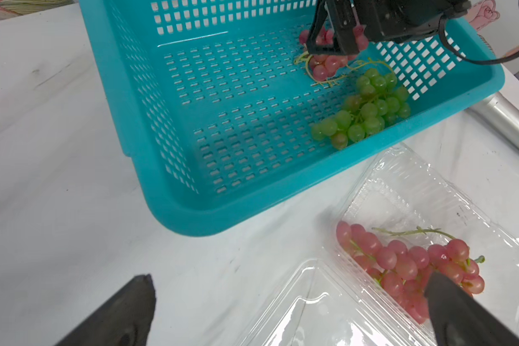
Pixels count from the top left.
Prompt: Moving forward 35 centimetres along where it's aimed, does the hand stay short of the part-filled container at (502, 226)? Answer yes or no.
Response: no

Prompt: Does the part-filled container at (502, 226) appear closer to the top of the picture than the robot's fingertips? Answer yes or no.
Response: yes

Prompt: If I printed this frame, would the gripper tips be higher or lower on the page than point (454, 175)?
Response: lower

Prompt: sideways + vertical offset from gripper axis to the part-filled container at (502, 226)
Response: 24.8 centimetres to the right, 15.4 centimetres down

